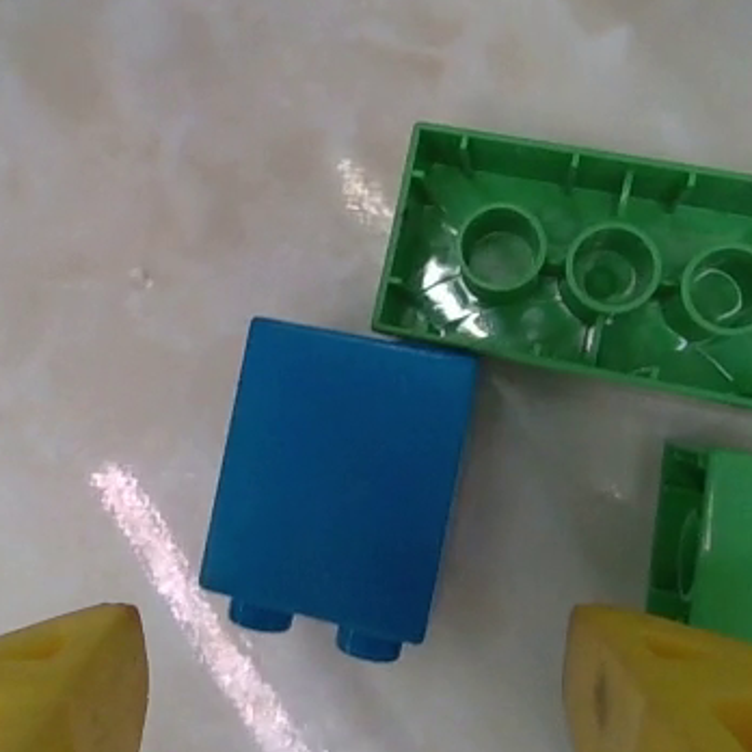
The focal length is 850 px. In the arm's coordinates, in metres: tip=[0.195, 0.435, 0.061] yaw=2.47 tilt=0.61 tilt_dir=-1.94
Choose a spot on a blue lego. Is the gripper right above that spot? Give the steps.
Blue lego: pixel (346, 424)
Spot straight below the gripper: (383, 614)
Gap right in the image ~ -0.005 m
Gap up in the image ~ 0.024 m
Image right, in the arm's axes = (cos(yaw), sin(yaw)) = (cos(2.47), sin(2.47)) = (-0.783, 0.622)
Image up, in the arm's axes = (-sin(yaw), cos(yaw)) = (-0.622, -0.783)
Move = gap right * image right + gap up * image up = -0.005 * (-0.783, 0.622) + 0.024 * (-0.622, -0.783) = (-0.011, -0.022) m
Goal = tip + move = (0.195, 0.435) + (-0.011, -0.022) = (0.184, 0.413) m
Length of the move = sqrt((-0.011)**2 + (-0.022)**2) = 0.025 m
Lined up (within 0.02 m)? 0.025 >= 0.02, so no
